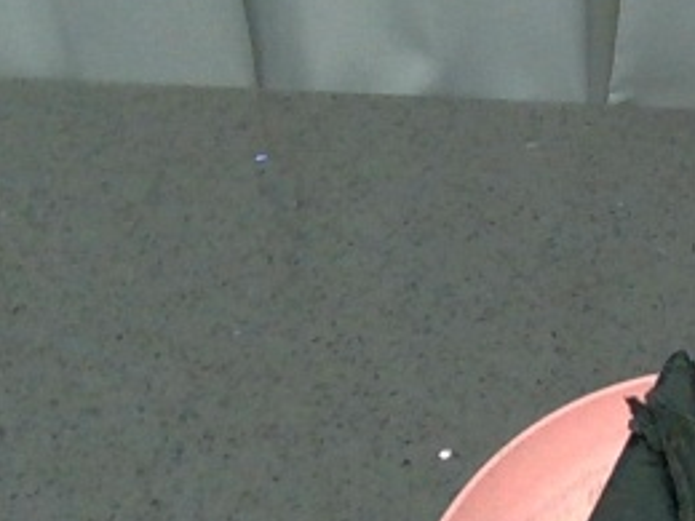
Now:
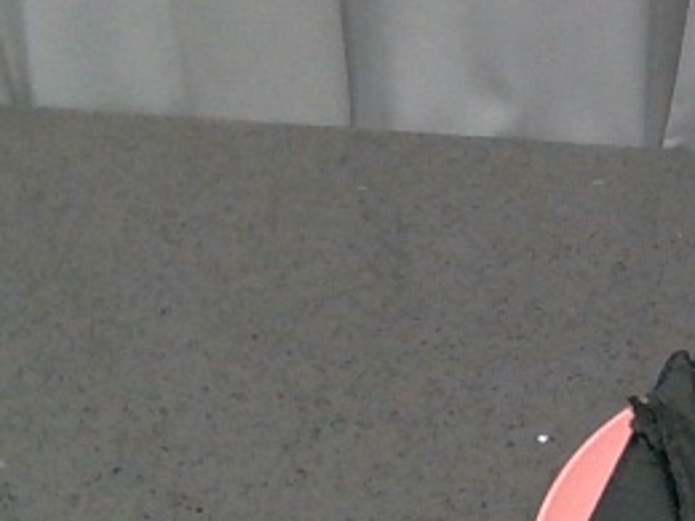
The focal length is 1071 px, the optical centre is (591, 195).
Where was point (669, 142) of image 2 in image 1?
[614, 97]
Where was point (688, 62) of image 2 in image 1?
[631, 6]
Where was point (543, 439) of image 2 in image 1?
[446, 455]
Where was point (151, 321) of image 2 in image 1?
[0, 322]
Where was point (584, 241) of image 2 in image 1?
[510, 215]
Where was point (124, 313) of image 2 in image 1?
out of view
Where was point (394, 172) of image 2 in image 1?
[300, 138]
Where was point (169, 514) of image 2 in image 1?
out of view
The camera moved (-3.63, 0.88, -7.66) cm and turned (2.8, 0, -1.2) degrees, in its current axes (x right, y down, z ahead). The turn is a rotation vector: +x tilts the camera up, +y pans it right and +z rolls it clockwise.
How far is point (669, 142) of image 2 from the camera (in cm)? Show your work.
Match in image 1: (614, 97)
Lens distortion: small
With the camera's turn undone = (614, 97) rotated by (-2.8, 0, 1.2) degrees = (615, 150)
Parallax in x = 615 - 669 = -54 px
Pixels from centre = 615 - 591 = 24 px
Depth = (focal length · move right - pixels from centre · move ahead) / parallax = (1071 · (-3.63) - 24 · (-7.66)) / (-54) = (-3887.73 - (-183.84)) / (-54) = -3703.89 / (-54) = 68.6 cm
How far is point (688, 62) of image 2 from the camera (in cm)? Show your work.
Match in image 1: (631, 6)
Lens distortion: small
With the camera's turn undone = (631, 6) rotated by (-2.8, 0, 1.2) degrees = (634, 60)
Parallax in x = 634 - 688 = -54 px
Pixels from centre = 634 - 591 = 43 px
Depth = (focal length · move right - pixels from centre · move ahead) / parallax = (1071 · (-3.63) - 43 · (-7.66)) / (-54) = (-3887.73 - (-329.38)) / (-54) = -3558.35 / (-54) = 65.9 cm
